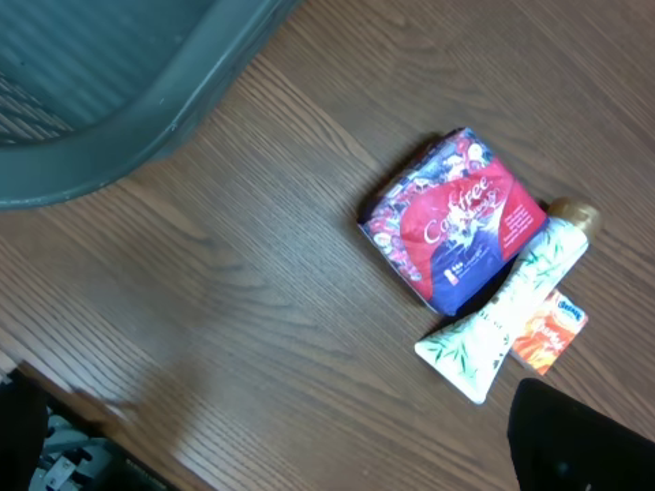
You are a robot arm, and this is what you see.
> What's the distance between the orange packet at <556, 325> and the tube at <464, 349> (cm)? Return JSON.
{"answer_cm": 10.3}
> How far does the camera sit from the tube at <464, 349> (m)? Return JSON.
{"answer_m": 0.403}
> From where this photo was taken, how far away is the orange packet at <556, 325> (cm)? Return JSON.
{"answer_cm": 42.5}
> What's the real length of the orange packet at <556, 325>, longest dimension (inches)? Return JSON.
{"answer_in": 3.0}
